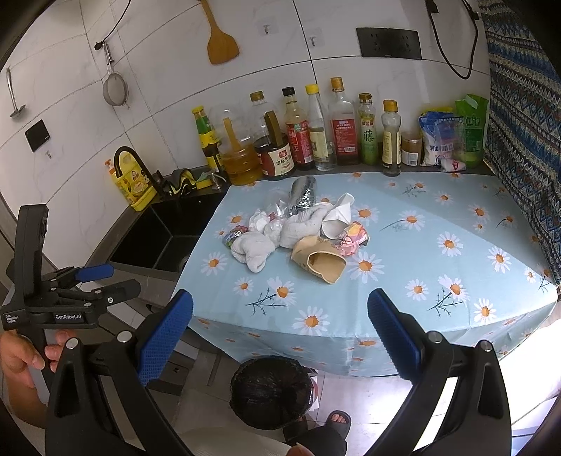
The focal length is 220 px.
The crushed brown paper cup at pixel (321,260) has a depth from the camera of 34.4 cm.
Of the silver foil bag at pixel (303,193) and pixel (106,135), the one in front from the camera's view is the silver foil bag at pixel (303,193).
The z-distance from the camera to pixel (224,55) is 43.7 cm.
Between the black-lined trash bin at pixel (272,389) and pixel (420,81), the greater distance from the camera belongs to the black-lined trash bin at pixel (272,389).
